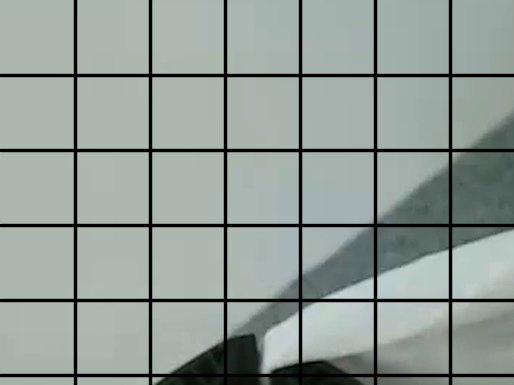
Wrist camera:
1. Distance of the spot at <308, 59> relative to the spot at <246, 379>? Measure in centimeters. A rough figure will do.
38 cm.
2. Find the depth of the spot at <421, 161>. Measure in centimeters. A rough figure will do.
54 cm.
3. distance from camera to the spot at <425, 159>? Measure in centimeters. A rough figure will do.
54 cm.
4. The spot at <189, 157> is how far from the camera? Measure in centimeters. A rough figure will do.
50 cm.
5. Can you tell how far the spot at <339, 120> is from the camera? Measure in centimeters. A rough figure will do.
51 cm.
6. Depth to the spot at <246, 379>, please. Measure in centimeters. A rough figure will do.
12 cm.
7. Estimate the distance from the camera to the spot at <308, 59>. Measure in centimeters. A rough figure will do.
48 cm.
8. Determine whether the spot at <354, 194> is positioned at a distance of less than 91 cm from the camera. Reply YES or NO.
YES.
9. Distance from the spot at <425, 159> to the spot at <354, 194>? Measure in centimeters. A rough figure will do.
6 cm.
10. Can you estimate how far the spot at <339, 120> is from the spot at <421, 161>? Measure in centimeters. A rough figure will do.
8 cm.
